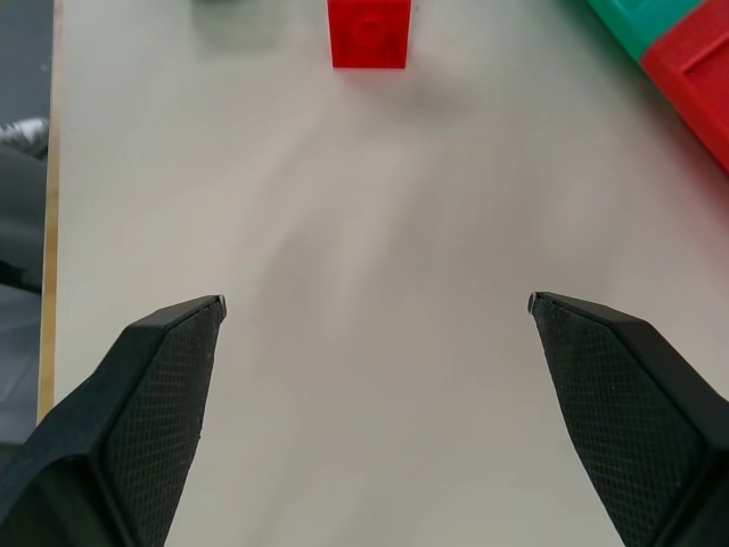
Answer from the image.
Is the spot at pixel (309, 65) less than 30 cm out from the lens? Yes.
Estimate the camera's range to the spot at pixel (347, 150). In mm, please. Around 181 mm.
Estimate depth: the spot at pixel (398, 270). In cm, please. Looks like 16.2 cm.
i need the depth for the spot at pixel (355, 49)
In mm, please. 183 mm or so.
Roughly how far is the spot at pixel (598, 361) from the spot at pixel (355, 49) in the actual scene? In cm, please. Approximately 15.5 cm.
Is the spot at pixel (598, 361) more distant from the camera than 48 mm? Yes.
